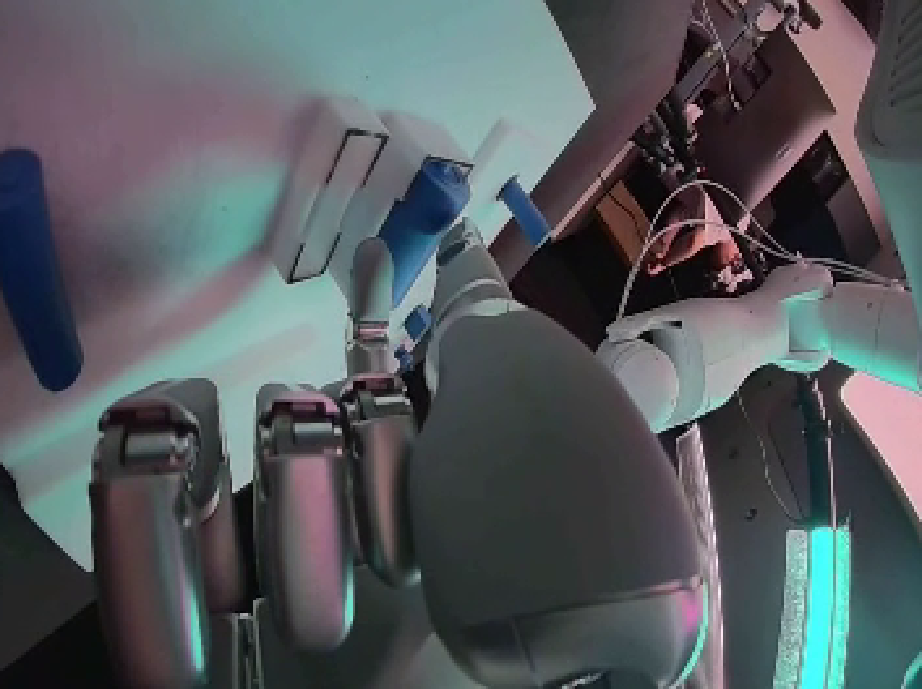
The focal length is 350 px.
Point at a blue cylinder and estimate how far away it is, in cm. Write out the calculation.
Position in the image: (440, 191)
Endpoints: (392, 210), (437, 240)
Apparent size = √((437 - 392)² + (240 - 210)²) = 54 px
Real size ≈ 2.0 cm
Depth = focal length · real size / apparent size = 350 · 2.0 / 54 = 13.0 cm
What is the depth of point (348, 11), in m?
0.074
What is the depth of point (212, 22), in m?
0.052
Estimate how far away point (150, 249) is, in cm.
7.8
